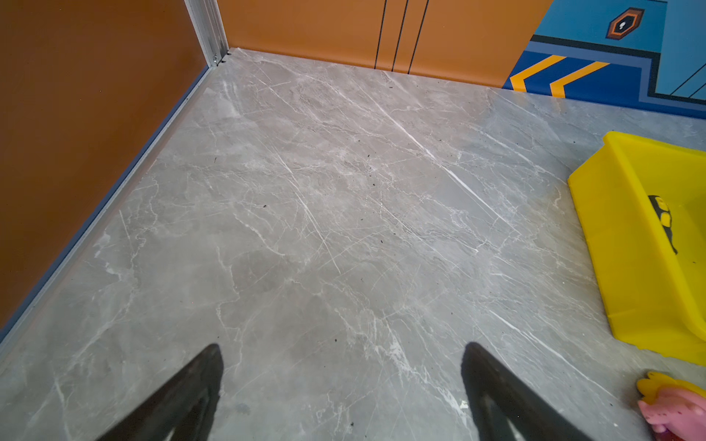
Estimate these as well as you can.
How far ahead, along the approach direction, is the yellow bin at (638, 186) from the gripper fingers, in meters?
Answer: roughly 0.188 m
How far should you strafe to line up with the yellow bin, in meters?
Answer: 0.321 m right
